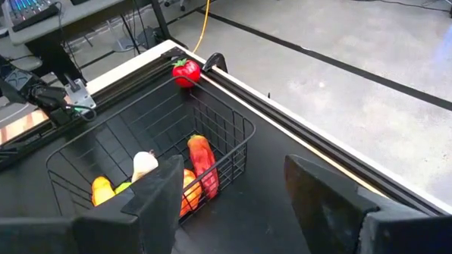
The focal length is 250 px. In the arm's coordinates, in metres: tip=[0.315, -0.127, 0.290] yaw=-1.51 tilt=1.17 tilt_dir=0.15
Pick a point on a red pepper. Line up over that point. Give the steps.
Red pepper: at (203, 160)
Where the gripper would land: below the picture
Offset right in the picture ≈ -0.087 m
Offset up in the picture ≈ 0.205 m
Picture right, in the arm's axes = (cos(yaw), sin(yaw)) = (cos(-1.51), sin(-1.51)) = (0.061, -0.998)
Picture up, in the arm's axes = (-sin(yaw), cos(yaw)) = (0.998, 0.061)
Move = offset right × picture right + offset up × picture up = -0.087 × (0.061, -0.998) + 0.205 × (0.998, 0.061) = (0.199, 0.099) m
Target = tip + move = (0.315, -0.127) + (0.199, 0.099) = (0.514, -0.028) m
Distance to move = √(0.199² + 0.099²) = 0.222 m
Lined up before moving (within 0.02 m)? 0.222 ≥ 0.02, so no
